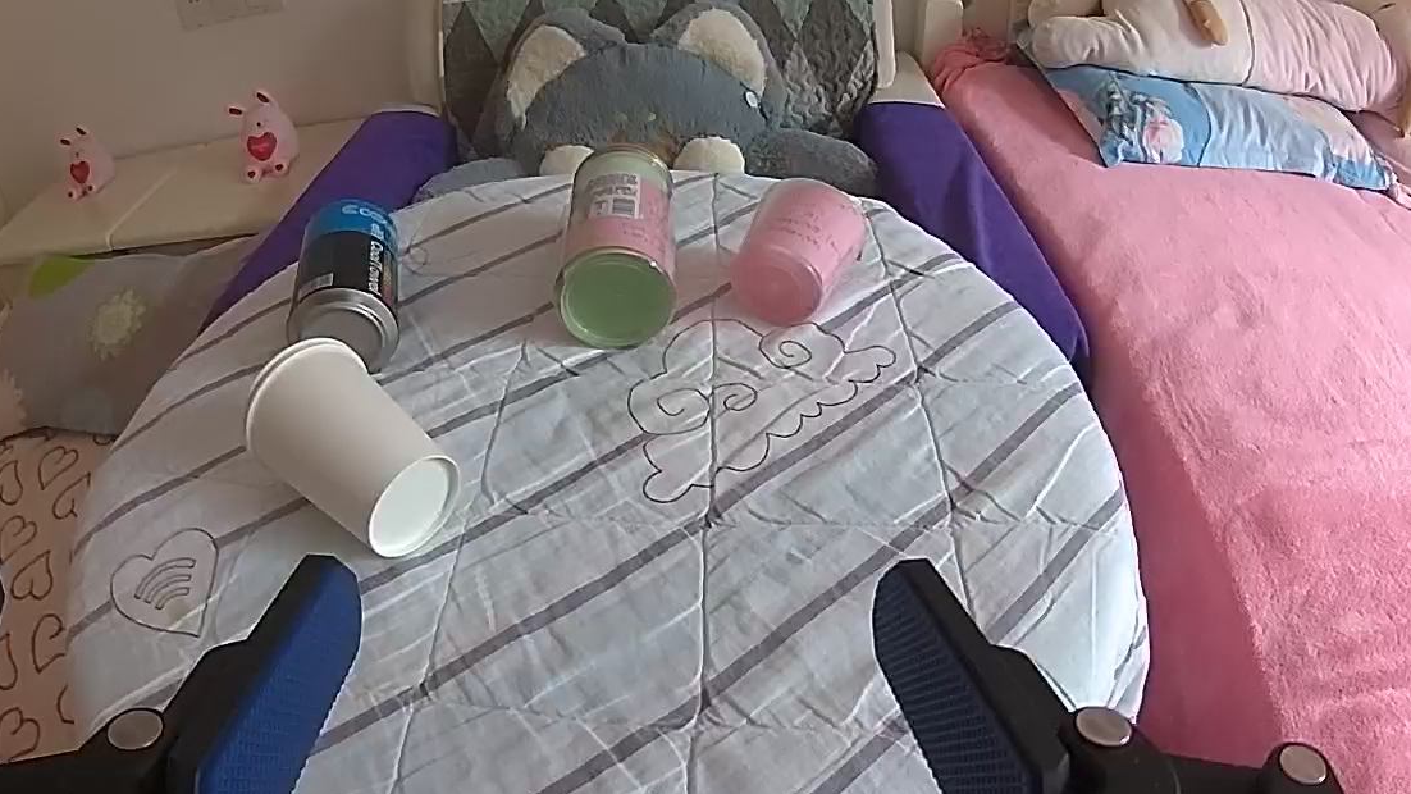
farther target (the pink plastic cup at [802, 241], the white paper cup at [324, 425])	the pink plastic cup
viewer distance to the striped cloth at [616, 784]	9.7in
the pink plastic cup at [802, 241] width across	2.2in
